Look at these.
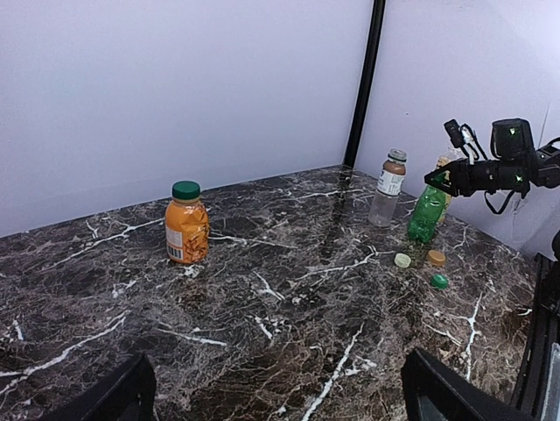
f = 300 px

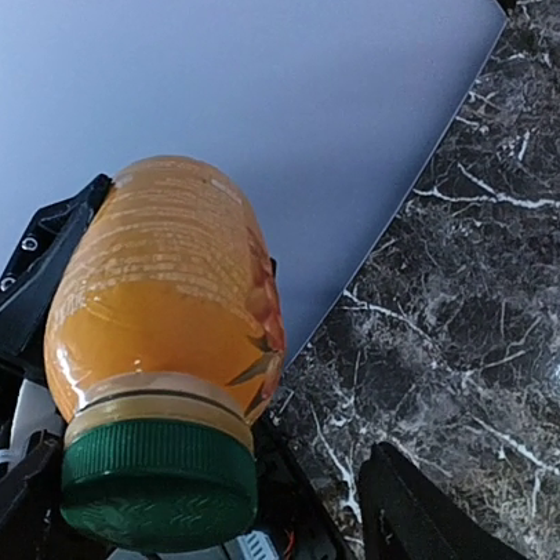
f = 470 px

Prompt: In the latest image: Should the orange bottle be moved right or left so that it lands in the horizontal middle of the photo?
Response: Right.

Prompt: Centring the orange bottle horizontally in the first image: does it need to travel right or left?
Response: Right.

